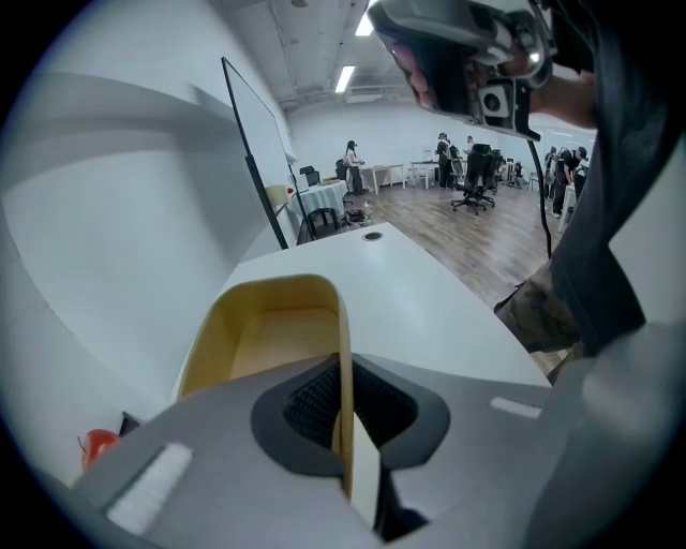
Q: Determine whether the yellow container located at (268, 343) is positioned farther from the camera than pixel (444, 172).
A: no
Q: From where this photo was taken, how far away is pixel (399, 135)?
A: ~277.9 cm
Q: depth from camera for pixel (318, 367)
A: ~8.5 cm
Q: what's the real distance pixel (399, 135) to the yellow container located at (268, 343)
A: ~431.7 cm
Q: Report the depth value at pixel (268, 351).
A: ~13.8 cm
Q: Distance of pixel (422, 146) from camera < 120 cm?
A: no
